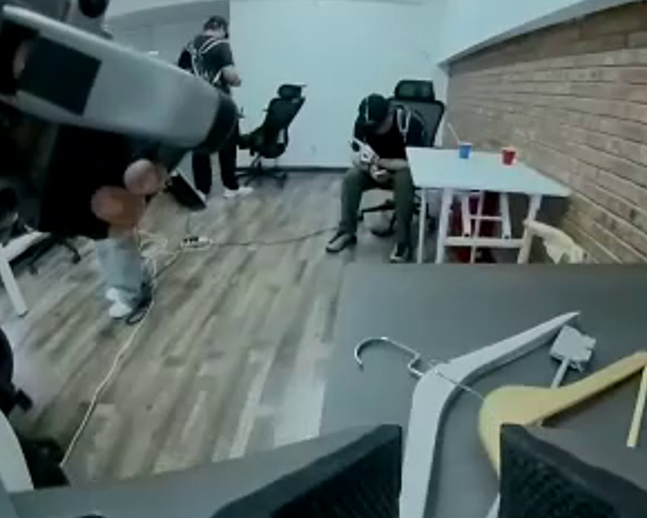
**How far back from the lens is the spot at pixel (x=578, y=114)?**
roughly 0.96 metres

**Guess how far the spot at pixel (x=277, y=197) is from the lens.**
roughly 3.52 metres

**How far is the spot at pixel (x=237, y=197) from where the picture was taken?**
roughly 3.61 metres

